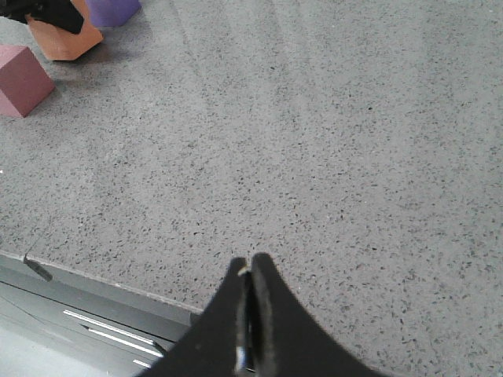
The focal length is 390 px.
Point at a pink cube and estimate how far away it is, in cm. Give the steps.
Position in the image: (25, 82)
Edge pixels: (27, 47), (27, 115)
Size in the image = 115 − 47 = 68 px
True size ≈ 7.8 cm
Depth = focal length × true size / size in the image = 390 × 7.8 / 68 = 44.7 cm
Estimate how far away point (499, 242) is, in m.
0.245
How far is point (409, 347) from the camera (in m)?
0.217
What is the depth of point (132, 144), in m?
0.390
